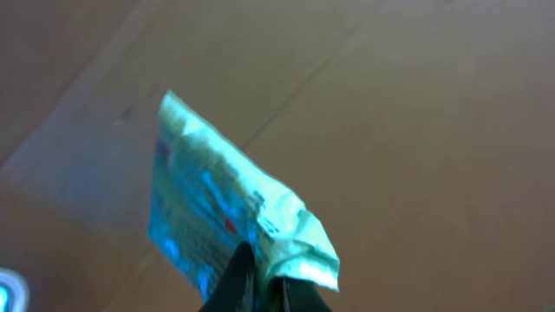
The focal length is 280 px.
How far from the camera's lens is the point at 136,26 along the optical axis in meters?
0.221

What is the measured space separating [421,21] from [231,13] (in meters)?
0.181

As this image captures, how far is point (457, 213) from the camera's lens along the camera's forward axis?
0.351m

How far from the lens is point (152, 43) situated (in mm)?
227

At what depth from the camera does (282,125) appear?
0.272m

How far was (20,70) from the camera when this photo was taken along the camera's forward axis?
214 millimetres

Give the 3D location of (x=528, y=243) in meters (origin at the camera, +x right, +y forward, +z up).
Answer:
(0.350, 0.384, -0.123)

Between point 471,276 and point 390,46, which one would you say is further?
point 471,276

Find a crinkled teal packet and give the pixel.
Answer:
(227, 212)

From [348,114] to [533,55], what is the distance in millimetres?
221

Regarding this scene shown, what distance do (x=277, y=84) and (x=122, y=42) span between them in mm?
131

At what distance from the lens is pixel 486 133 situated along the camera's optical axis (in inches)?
12.73

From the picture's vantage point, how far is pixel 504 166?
0.343 metres

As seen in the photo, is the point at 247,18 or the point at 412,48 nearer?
the point at 247,18

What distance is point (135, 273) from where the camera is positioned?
28.9cm

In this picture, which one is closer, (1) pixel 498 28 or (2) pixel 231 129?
(2) pixel 231 129

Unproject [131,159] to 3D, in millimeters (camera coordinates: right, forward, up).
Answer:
(-129, 252, -5)

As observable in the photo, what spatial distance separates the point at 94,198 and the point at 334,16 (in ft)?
0.900
